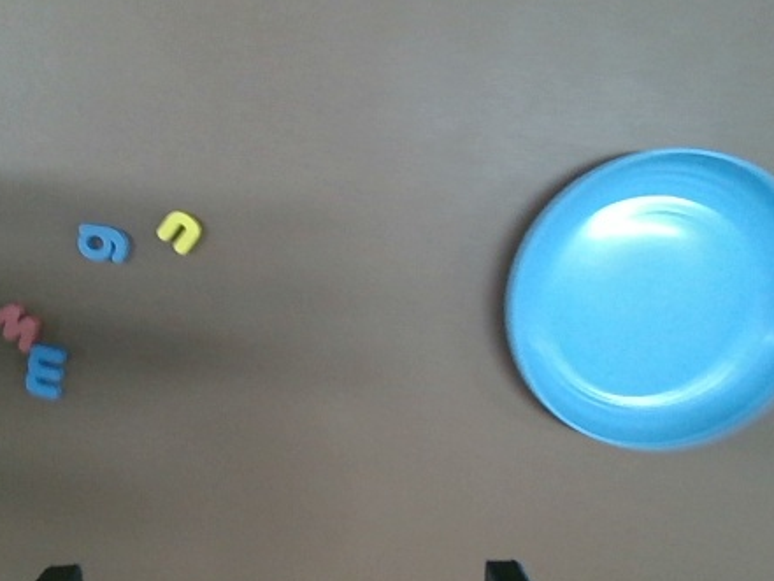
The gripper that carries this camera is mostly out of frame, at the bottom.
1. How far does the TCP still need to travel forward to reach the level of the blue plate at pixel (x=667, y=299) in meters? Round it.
0.30
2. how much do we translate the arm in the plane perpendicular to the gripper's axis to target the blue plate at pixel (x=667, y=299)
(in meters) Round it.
right by 0.24, up by 0.04
